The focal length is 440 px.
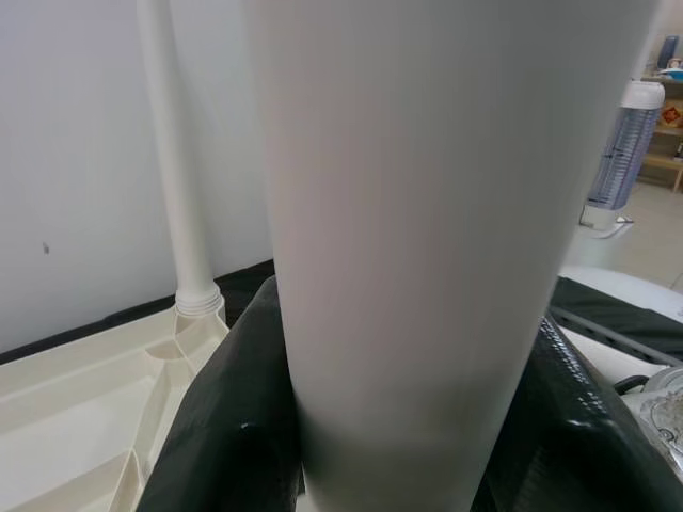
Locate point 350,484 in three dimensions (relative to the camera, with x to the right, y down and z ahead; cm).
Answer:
(0.1, 3.4, 6.3)

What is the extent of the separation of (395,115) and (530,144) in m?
0.016

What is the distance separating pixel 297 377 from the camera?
5.9 centimetres

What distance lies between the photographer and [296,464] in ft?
0.201

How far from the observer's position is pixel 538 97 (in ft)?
0.153

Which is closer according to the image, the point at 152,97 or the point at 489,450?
the point at 489,450

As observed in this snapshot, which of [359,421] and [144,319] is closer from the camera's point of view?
[359,421]

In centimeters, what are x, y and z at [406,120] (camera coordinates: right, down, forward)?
(0.7, -1.6, 5.0)

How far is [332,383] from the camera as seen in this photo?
2.19 inches

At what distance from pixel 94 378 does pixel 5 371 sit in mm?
102

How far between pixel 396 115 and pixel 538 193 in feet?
0.065

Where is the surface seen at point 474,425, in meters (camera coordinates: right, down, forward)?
(0.017, 0.022, 0.057)

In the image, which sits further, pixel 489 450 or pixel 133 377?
pixel 133 377

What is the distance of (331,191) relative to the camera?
0.185 feet

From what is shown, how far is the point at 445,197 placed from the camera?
0.054 metres

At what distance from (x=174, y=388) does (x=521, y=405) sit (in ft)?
1.651

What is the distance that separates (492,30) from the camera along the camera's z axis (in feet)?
0.141

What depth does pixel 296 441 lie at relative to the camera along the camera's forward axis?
6.1cm

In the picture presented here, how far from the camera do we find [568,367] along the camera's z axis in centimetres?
6.1

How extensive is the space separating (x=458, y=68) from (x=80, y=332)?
662mm

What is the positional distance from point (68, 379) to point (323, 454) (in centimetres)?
54.6
